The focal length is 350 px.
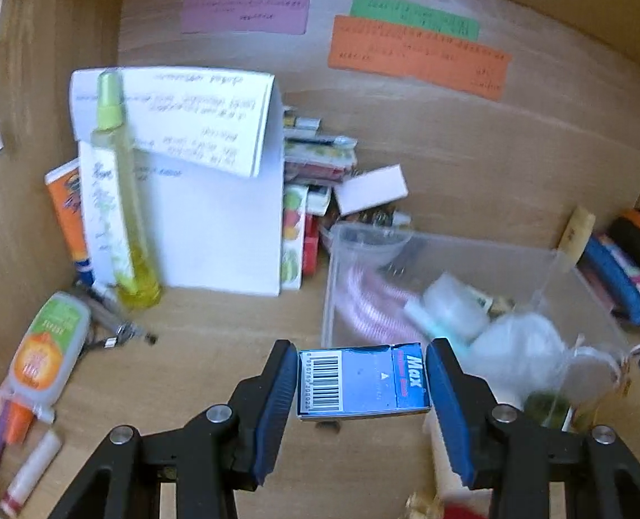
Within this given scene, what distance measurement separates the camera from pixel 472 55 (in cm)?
31.2

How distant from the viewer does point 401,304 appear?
267 millimetres

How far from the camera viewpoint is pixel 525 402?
20.7 centimetres

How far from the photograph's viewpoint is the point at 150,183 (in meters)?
0.28

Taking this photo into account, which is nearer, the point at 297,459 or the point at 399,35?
the point at 297,459

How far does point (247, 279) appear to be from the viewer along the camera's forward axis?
0.34m

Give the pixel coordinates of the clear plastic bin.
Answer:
(577, 281)

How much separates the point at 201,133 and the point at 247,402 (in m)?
0.19

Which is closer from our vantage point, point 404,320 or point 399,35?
point 404,320

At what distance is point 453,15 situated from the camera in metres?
0.29

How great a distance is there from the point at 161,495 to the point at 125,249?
0.20m

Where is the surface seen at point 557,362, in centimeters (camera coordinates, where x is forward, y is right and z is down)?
(19.0, 16.3, 7.3)

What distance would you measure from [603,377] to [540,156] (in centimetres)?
30.1

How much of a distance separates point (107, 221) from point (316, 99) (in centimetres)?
25.0

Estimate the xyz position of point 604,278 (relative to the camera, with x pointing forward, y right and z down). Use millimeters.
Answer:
(347, 380, 25)

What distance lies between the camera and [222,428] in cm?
7.6

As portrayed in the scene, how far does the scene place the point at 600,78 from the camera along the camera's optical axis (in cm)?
29.6

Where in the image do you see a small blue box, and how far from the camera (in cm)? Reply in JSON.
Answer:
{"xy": [364, 385], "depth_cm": 11.4}

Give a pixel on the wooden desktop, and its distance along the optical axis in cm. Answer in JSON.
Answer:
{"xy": [207, 325], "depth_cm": 30.1}

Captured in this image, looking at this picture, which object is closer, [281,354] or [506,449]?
[506,449]
